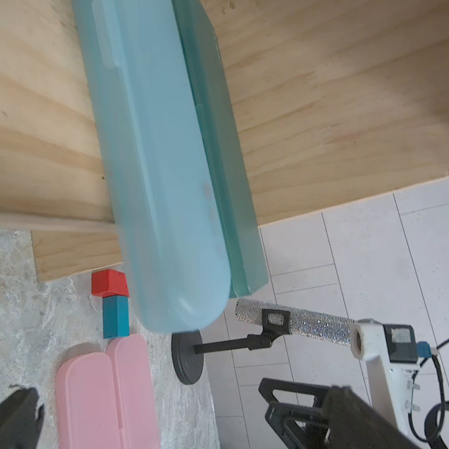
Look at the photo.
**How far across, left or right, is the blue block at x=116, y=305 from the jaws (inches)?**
Left: 3.5 inches

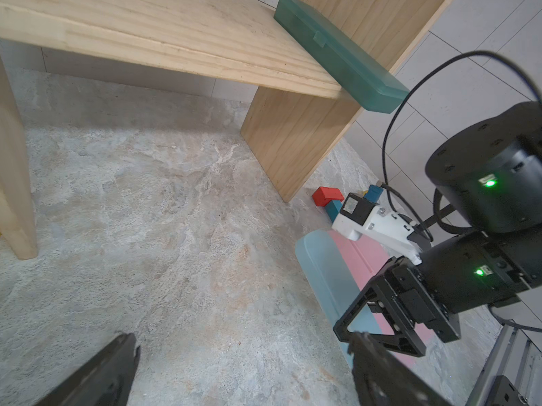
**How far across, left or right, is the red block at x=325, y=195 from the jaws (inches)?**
Right: 6.6 inches

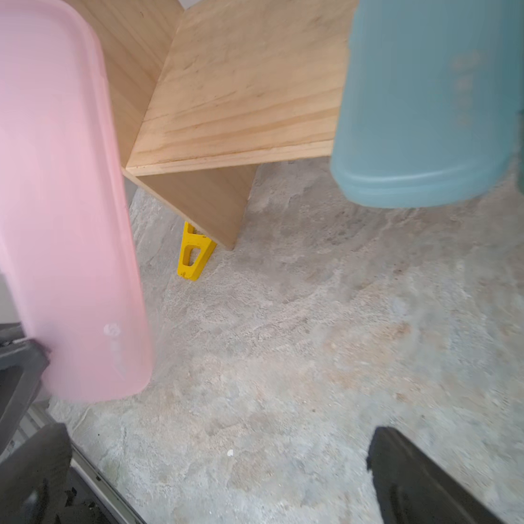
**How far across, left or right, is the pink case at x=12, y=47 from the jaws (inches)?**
Left: 3.7 inches

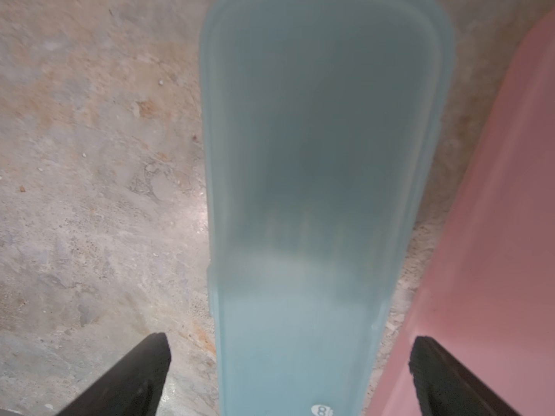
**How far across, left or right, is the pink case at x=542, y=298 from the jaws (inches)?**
Right: 3.9 inches

